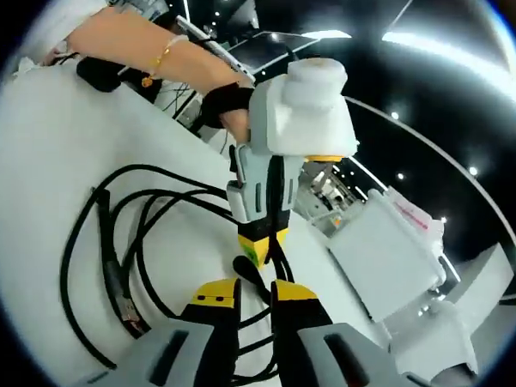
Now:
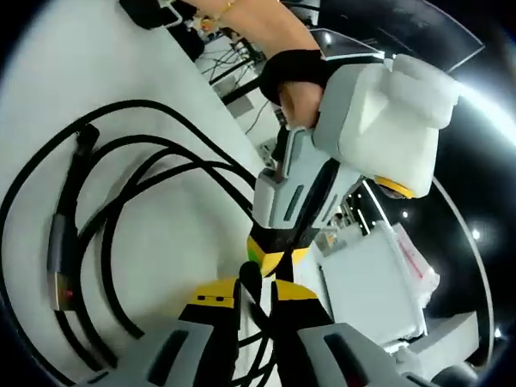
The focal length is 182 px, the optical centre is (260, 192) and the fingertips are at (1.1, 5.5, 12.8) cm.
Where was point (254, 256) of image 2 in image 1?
[246, 248]
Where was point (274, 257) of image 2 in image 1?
[262, 243]
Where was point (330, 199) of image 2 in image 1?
[288, 184]
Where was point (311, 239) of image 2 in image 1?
[287, 219]
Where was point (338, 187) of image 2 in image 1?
[290, 173]
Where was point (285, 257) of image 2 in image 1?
[272, 241]
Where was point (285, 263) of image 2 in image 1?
[274, 247]
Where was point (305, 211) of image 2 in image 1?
[270, 200]
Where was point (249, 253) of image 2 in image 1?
[242, 247]
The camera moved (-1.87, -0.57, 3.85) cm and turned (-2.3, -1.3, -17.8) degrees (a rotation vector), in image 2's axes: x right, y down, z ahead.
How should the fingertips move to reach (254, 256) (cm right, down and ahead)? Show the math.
Same point in image 1: (246, 248)
Lens distortion: too large to triangulate
Estimated depth ≈ 13.9 cm
Right of the camera ≈ -0.5 cm
Down from the camera ≈ 5.2 cm
From the fingertips = (right, down, depth) - fingertips = (-0.5, 5.2, 13.9) - (1.1, 5.5, 12.8) = (-1.6, -0.3, 1.1) cm
Between the fingers? maybe
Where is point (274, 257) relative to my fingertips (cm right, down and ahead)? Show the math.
Same point in image 1: (262, 243)
Lens distortion: too large to triangulate
Estimated depth ≈ 13.4 cm
Right of the camera ≈ 1.0 cm
Down from the camera ≈ 5.0 cm
From the fingertips = (right, down, depth) - fingertips = (1.0, 5.0, 13.4) - (1.1, 5.5, 12.8) = (-0.1, -0.5, 0.6) cm
Between the fingers? maybe
